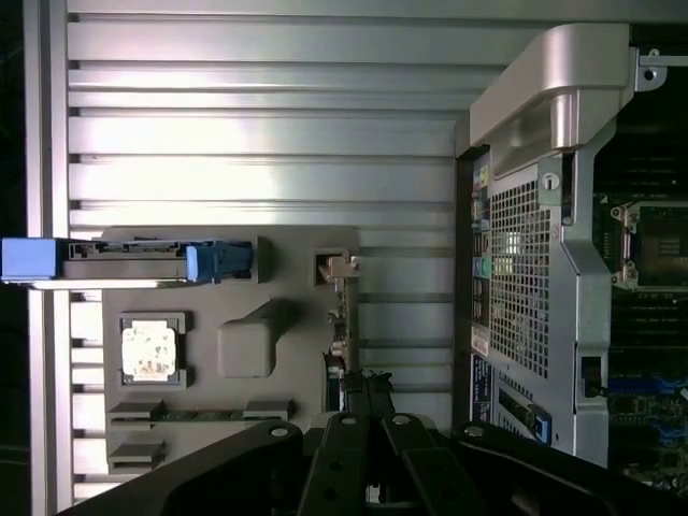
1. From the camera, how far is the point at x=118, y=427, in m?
0.337
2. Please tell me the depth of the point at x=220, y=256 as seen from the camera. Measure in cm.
23.6
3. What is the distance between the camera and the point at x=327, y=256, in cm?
32.5
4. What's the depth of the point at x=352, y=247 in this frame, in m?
0.361
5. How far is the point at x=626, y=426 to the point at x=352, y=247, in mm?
277
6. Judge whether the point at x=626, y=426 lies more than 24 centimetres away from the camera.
yes
